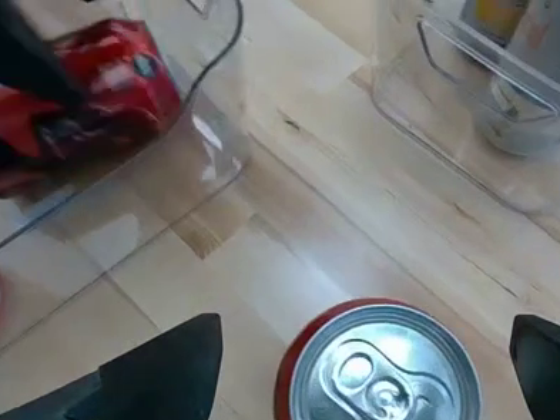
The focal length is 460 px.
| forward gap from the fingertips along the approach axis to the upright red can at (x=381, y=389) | 1.3 centimeters. |
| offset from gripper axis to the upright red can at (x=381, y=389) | Right: 0.6 centimeters / down: 2.6 centimeters. |
